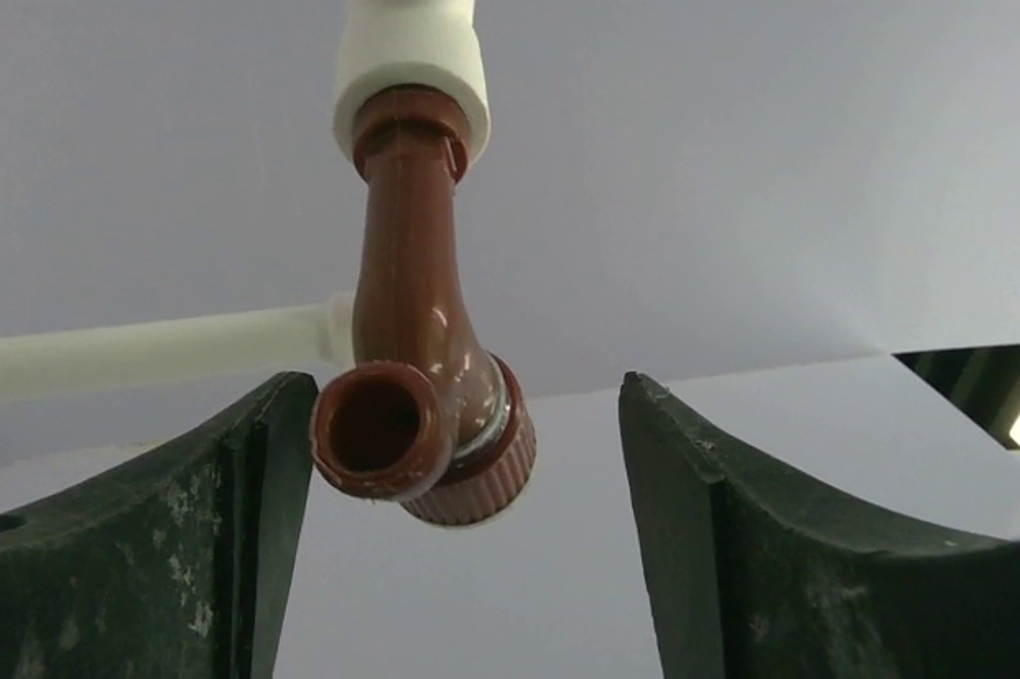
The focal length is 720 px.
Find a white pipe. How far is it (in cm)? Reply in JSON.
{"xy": [68, 362], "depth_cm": 27.7}
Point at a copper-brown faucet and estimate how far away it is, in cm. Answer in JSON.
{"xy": [421, 423], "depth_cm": 10.4}
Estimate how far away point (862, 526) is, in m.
0.065
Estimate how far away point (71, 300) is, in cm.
56.1
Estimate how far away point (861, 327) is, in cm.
74.8
